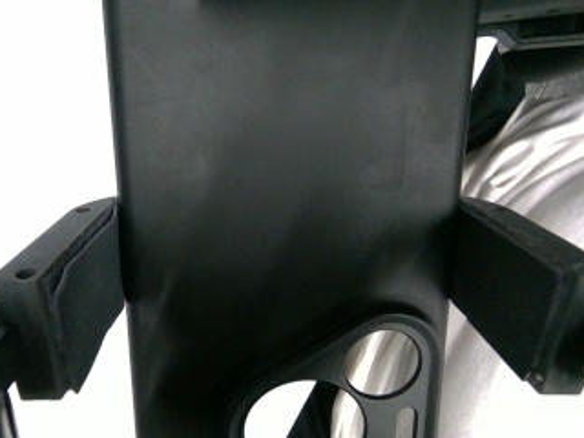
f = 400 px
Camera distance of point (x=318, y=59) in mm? About 76 millimetres
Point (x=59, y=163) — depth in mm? About 157 millimetres
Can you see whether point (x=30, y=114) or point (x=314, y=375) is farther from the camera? Point (x=30, y=114)
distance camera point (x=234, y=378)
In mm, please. About 88 millimetres
